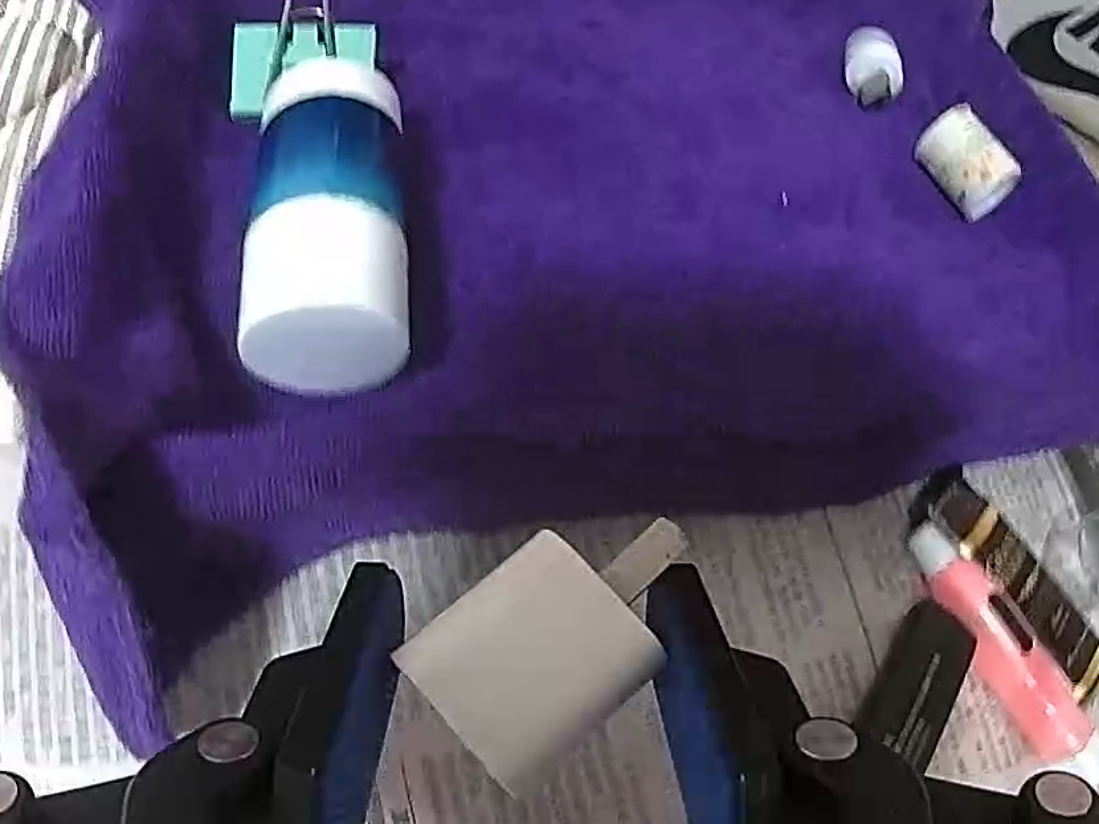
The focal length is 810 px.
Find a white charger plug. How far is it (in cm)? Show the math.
Location: (538, 673)
Edges: (506, 560), (624, 703)
Size in the image = √((624 - 506)² + (703 - 560)²) = 185 px
Real size ≈ 2.4 cm
Depth = focal length · real size / size in the image = 810 · 2.4 / 185 = 10.5 cm
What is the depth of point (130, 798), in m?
0.065
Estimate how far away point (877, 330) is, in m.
0.222
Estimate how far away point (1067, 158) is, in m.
0.256
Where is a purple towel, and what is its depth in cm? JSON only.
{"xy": [604, 309], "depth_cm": 20.4}
